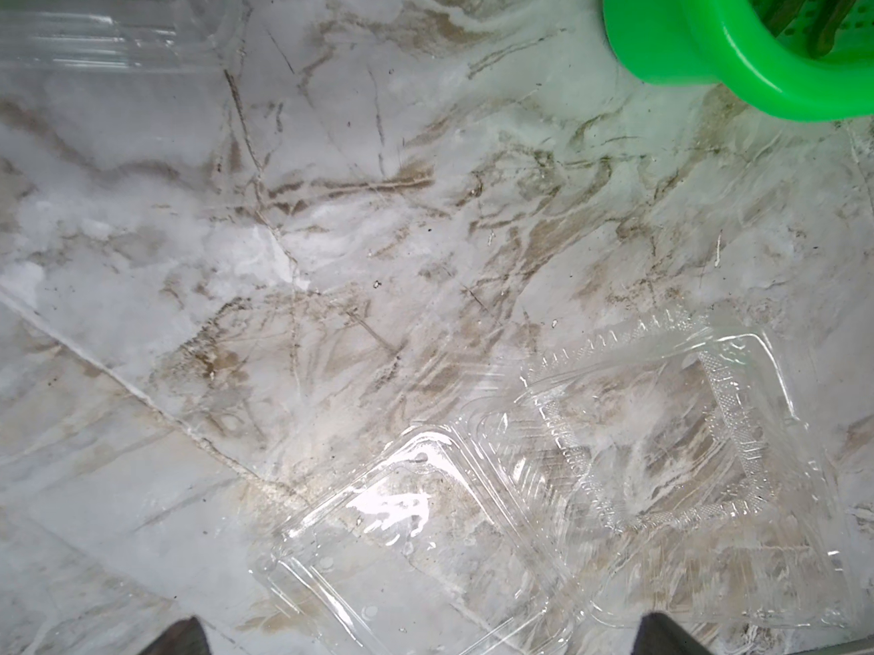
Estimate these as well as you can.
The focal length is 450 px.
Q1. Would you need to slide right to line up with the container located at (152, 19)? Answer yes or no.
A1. no

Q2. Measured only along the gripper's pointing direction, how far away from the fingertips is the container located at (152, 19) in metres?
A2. 0.161m

